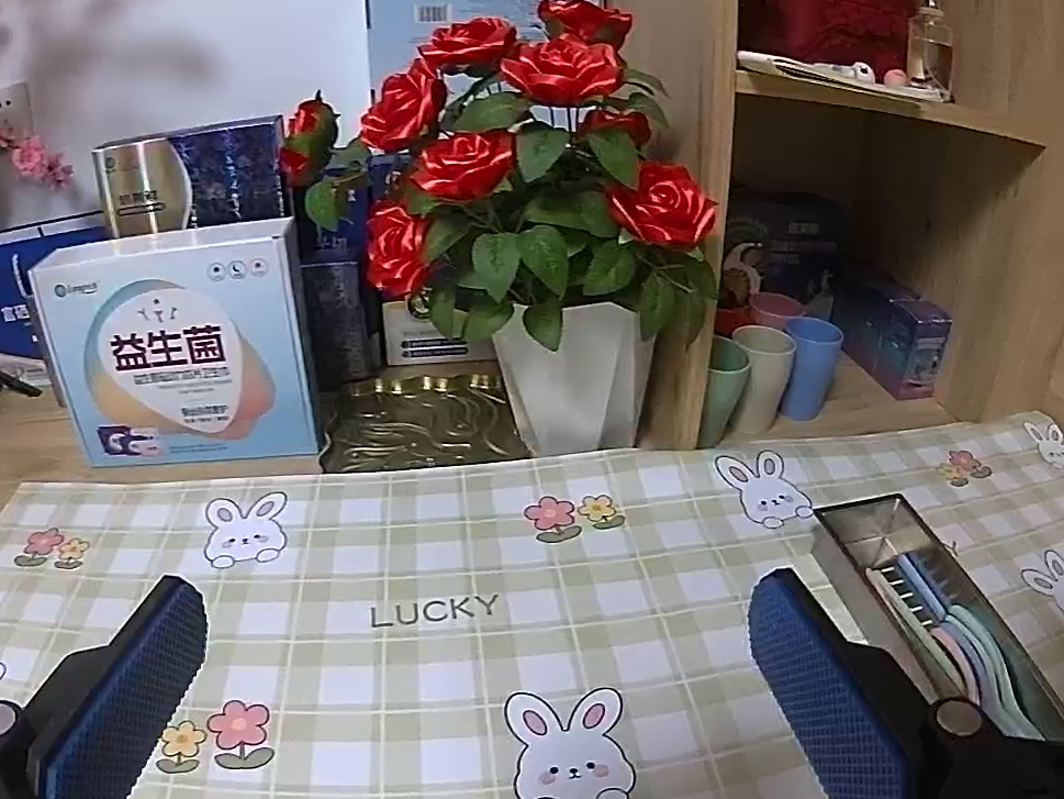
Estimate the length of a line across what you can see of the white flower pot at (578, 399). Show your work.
Actual size ~ 12.9 cm
Edges: (505, 381), (647, 377)
Apparent size = sqrt((647 - 505)**2 + (381 - 377)**2) = 142 px
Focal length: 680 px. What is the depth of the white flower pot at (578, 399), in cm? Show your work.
Depth = focal length * actual size / apparent size = 680 * 12.9 / 142 = 61.8 cm
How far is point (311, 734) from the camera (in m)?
0.368
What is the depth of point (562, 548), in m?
0.518
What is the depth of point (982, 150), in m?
0.587
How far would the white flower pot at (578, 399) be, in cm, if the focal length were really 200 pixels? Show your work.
Depth = focal length * actual size / apparent size = 200 * 12.9 / 142 = 18.2 cm
